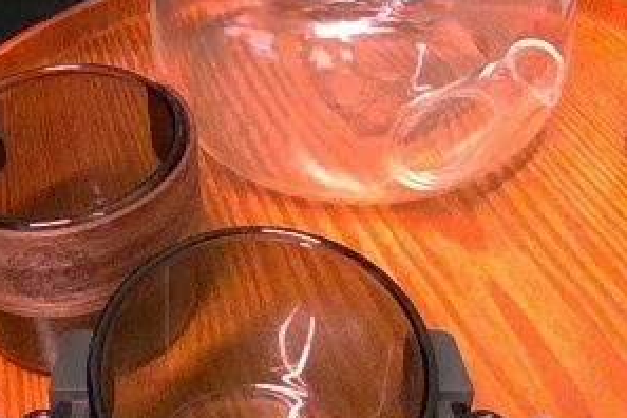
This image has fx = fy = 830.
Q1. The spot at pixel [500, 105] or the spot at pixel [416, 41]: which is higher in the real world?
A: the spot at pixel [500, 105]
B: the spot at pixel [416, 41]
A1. B

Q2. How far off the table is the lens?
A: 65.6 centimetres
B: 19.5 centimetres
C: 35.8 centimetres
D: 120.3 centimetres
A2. B

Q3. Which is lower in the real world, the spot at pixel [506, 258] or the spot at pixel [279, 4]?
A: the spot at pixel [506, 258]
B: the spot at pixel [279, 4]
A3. A

